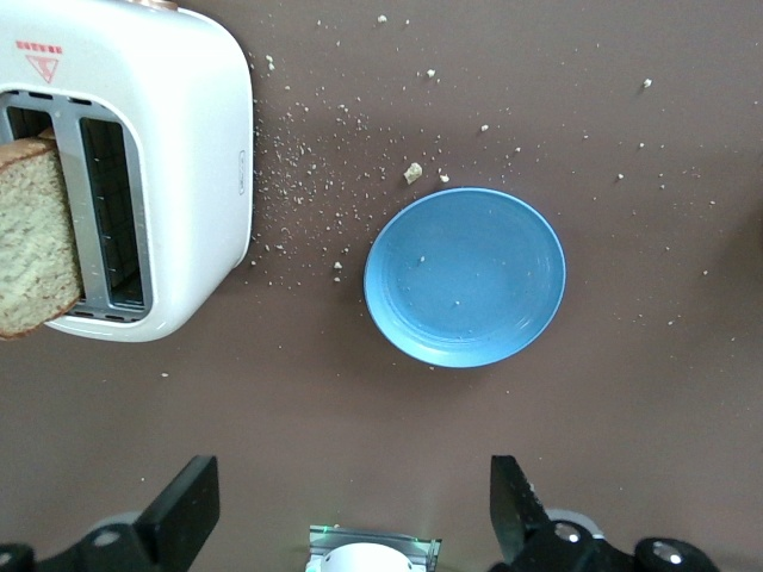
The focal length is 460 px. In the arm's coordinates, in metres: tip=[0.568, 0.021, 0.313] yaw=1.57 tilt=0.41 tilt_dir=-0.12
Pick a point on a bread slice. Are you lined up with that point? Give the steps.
Bread slice: pixel (33, 244)
Where the gripper would land: (389, 196)
Error right in the image ≈ -0.210 m
Error up in the image ≈ 0.028 m (measured parallel to the ground, though from here the point appears below the landing spot)
Image right, in the arm's axes = (cos(yaw), sin(yaw)) = (cos(1.57), sin(1.57)) = (0.001, 1.000)
Image up, in the arm's axes = (-sin(yaw), cos(yaw)) = (-1.000, 0.001)
Move = error right * image right + error up * image up = -0.210 * (0.001, 1.000) + 0.028 * (-1.000, 0.001) = (-0.028, -0.210) m
New position = tip + move = (0.568, 0.021) + (-0.028, -0.210) = (0.540, -0.189) m
Distance to move = sqrt((-0.028)^2 + (-0.210)^2) = 0.212 m
Lined up (within 0.02 m)? 0.212 >= 0.02, so no
